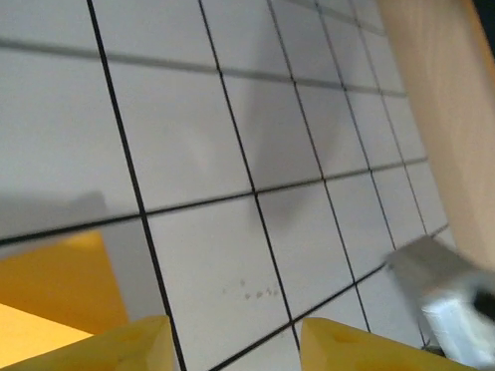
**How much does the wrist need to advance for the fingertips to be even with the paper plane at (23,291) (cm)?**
6.9 centimetres

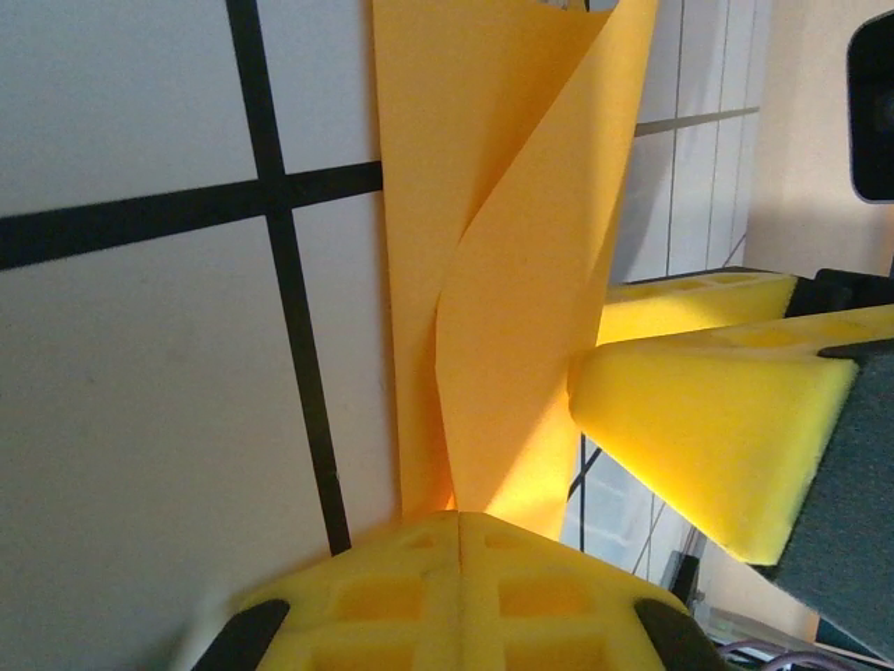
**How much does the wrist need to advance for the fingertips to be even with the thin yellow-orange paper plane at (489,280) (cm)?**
2.3 centimetres

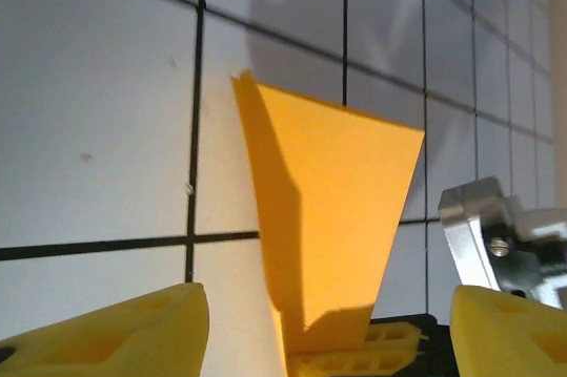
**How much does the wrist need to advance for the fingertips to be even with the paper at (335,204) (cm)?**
7.4 centimetres

